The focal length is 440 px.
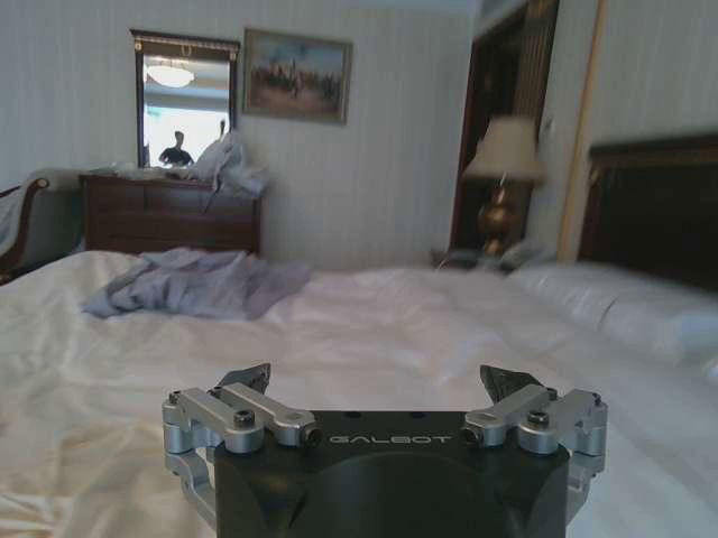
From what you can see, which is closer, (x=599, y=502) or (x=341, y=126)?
(x=599, y=502)

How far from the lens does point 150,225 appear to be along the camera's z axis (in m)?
2.946

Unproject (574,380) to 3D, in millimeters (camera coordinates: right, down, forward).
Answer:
(340, 167, 672)

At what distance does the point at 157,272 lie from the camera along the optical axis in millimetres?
1096

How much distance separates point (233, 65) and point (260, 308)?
274.2cm

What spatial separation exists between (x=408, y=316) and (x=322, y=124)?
8.824ft

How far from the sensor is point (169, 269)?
3.654 feet

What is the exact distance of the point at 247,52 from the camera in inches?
127.50

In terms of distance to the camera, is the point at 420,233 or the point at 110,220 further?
the point at 420,233

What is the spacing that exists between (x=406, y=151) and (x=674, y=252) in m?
2.340

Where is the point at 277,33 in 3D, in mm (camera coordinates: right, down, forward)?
(-565, -1775, 3240)

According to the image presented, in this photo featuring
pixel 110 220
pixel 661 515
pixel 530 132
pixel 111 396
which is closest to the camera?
pixel 661 515

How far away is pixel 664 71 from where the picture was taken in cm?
163.7

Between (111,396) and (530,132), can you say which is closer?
(111,396)

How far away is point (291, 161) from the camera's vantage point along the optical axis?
3.459 m

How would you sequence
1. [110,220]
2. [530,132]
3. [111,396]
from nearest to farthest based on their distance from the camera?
[111,396] → [530,132] → [110,220]

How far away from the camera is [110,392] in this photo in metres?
0.667

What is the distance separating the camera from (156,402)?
645 millimetres

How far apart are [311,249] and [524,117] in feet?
6.105

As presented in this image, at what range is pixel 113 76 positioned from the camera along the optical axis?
315.4cm

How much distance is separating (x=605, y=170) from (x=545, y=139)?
2.083 ft

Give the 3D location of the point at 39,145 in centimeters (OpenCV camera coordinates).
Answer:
(-229.4, -92.8, 318.1)

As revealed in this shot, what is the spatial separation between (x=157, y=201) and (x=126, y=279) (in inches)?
80.01
